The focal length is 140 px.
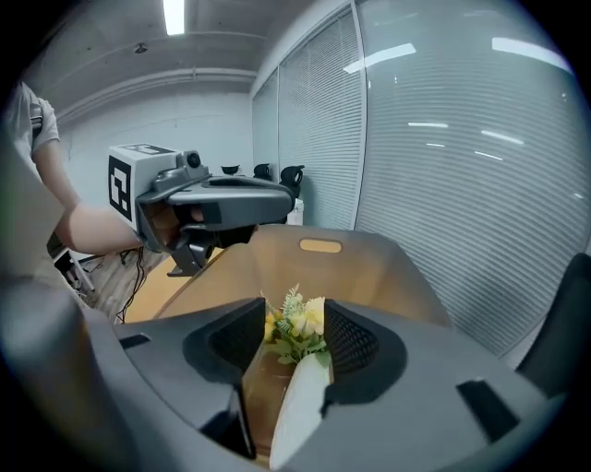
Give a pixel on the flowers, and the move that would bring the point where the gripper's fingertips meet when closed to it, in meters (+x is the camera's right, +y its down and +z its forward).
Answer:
(297, 323), offset (0.008, 0.113, 0.124)

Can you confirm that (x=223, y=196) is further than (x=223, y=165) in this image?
No

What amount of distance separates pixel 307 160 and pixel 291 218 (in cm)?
64.4

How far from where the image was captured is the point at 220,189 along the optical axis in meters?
0.10

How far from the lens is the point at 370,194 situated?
2.262 feet

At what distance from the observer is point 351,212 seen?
32.98 inches

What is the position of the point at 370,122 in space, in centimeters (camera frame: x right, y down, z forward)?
(37.9, -57.2, 55.6)

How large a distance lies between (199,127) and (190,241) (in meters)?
2.91

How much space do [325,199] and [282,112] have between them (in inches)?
42.67

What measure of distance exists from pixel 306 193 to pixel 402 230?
32.45 inches

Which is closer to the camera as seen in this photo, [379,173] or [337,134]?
[379,173]

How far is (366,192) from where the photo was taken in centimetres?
71.0

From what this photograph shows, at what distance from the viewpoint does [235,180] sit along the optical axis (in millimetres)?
136

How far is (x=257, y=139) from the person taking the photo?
192.2cm

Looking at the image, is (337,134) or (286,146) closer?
(337,134)

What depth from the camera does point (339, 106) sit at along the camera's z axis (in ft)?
2.19

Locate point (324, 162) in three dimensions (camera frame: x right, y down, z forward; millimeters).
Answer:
(196, -501, 922)

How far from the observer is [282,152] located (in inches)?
54.37
